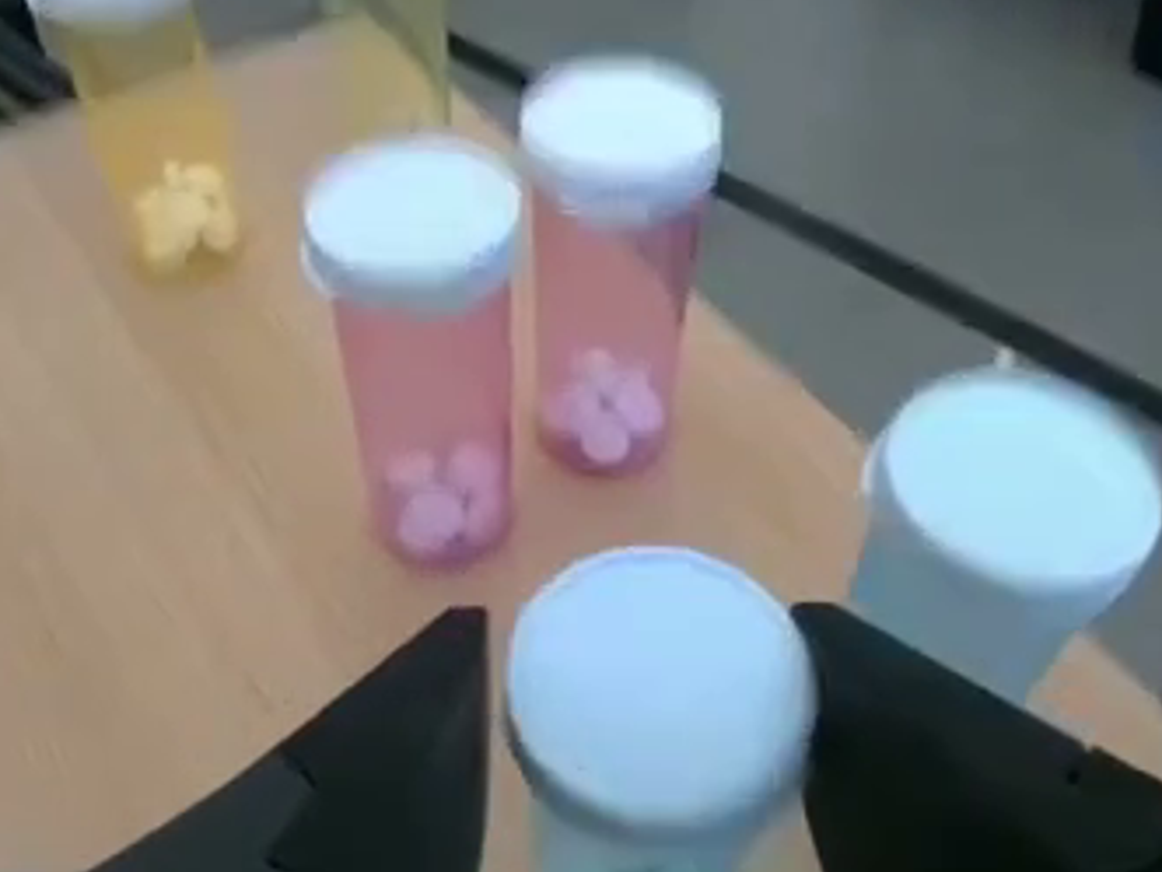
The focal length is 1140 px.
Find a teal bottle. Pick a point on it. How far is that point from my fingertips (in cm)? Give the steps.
Where the fingertips would meet: pixel (636, 648), depth ≈ 10.9 cm
Teal bottle: pixel (659, 737), depth ≈ 9.2 cm
Forward = object depth − fingertip depth = 9.2 − 10.9 = -1.7 cm
Right of the fingertips ≈ 0.0 cm
Down from the fingertips ≈ 0.4 cm
Distance = √(forward² + right² + down²) = √((-1.7)² + 0.0² + 0.4²) = 1.7 cm
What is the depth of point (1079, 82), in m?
2.041
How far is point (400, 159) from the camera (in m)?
0.143
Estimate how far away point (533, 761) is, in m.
0.092
